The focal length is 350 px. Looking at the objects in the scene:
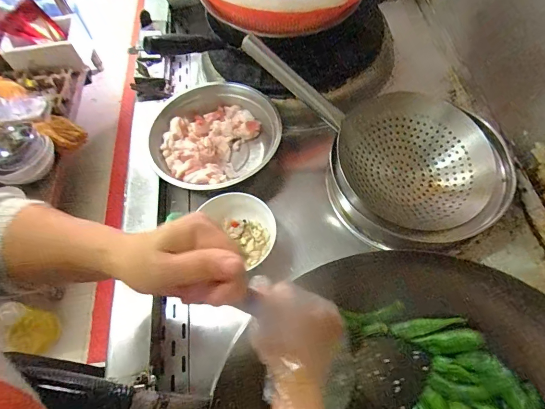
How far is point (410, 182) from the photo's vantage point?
685 mm

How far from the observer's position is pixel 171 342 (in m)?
0.57

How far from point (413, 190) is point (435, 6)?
0.51 meters

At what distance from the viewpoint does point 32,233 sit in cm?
30.3

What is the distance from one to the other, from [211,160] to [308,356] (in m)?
0.49

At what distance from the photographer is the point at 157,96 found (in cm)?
82.5

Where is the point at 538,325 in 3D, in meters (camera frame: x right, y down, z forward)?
(0.301, 0.137, 0.392)

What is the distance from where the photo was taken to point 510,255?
1.973ft

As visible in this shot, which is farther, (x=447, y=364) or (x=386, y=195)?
(x=386, y=195)

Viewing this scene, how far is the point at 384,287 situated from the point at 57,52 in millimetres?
1868

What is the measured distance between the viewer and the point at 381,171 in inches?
27.28

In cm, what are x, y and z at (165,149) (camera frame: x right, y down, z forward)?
(-22.5, -11.6, 72.6)

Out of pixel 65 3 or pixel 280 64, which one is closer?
pixel 280 64

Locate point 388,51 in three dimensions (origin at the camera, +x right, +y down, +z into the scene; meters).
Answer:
(0.264, -0.350, 0.789)

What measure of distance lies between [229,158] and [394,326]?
1.569 feet

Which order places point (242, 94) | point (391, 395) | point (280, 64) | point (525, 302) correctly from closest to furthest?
point (525, 302), point (391, 395), point (280, 64), point (242, 94)

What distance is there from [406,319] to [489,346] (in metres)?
0.10

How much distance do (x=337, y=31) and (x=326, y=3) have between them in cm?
7.7

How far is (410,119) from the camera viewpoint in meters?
0.69

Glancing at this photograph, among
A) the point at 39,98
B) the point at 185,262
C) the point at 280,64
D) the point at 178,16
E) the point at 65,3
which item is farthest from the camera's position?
the point at 65,3

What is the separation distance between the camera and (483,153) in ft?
2.09

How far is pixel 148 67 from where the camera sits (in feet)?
2.65

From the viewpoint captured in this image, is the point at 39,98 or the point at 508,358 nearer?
the point at 508,358
